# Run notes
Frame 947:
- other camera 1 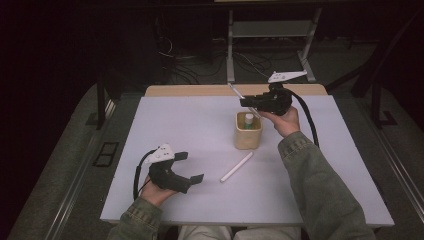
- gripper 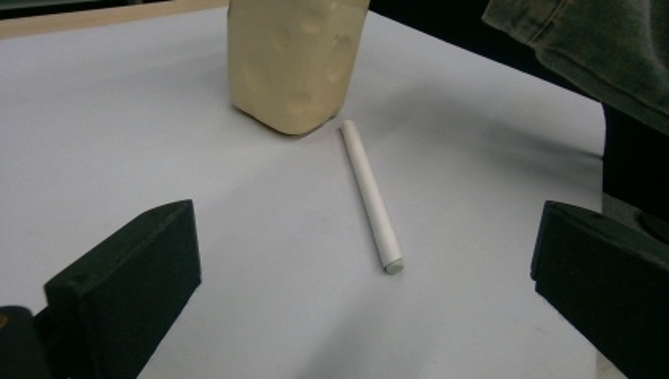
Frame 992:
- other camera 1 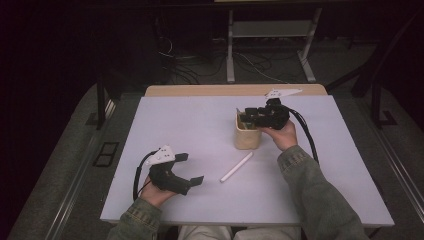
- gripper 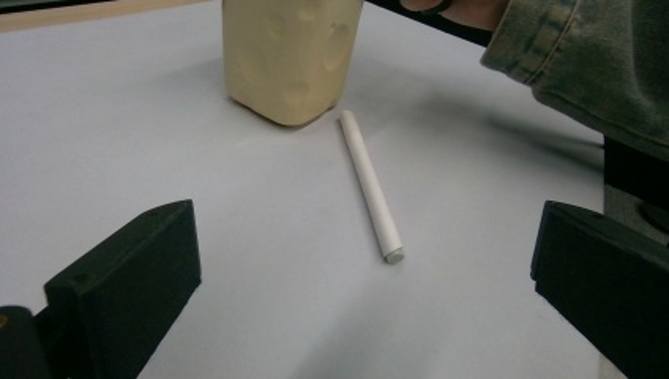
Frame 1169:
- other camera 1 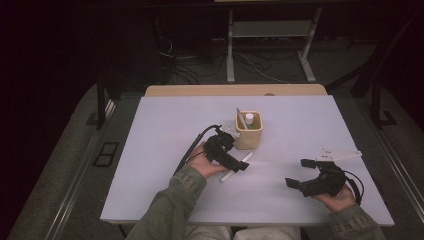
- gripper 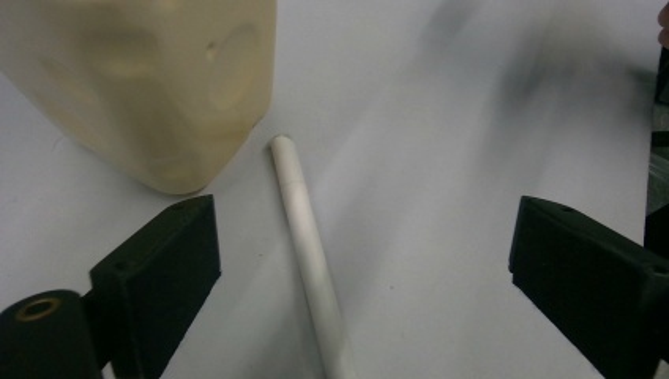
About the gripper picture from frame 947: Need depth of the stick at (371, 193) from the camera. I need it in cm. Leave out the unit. 23.4
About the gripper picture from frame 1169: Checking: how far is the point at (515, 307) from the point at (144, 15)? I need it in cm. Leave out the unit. 19.8
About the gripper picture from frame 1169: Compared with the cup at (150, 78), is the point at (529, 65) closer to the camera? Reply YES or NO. NO
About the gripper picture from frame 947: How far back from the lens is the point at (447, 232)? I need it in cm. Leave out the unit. 23.9
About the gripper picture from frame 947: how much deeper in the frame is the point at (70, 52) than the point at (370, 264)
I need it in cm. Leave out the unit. 10.0
